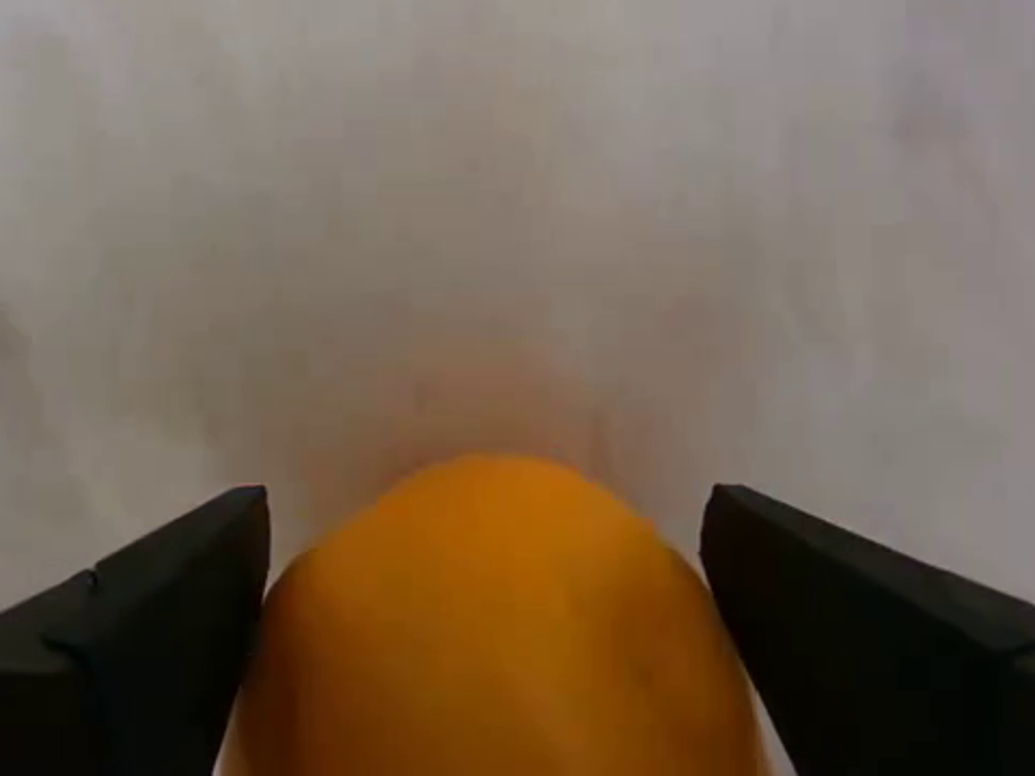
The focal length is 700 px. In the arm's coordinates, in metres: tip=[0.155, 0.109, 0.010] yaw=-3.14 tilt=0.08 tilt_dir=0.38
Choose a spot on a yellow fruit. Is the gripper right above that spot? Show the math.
Yellow fruit: pixel (494, 643)
Spot straight below the gripper: (485, 511)
Error right in the picture ≈ 0.001 m
Error up in the picture ≈ 0.002 m
Picture right, in the arm's axes = (cos(yaw), sin(yaw)) = (cos(-3.14), sin(-3.14)) = (-1.000, -0.002)
Picture up, in the arm's axes = (-sin(yaw), cos(yaw)) = (0.002, -1.000)
Move = error right × picture right + error up × picture up = 0.001 × (-1.000, -0.002) + 0.002 × (0.002, -1.000) = (-0.001, -0.002) m
New position = tip + move = (0.155, 0.109) + (-0.001, -0.002) = (0.154, 0.107) m
Distance to move = √((-0.001)² + (-0.002)²) = 0.002 m
Lined up (within 0.02 m)? 0.002 < 0.02, so yes
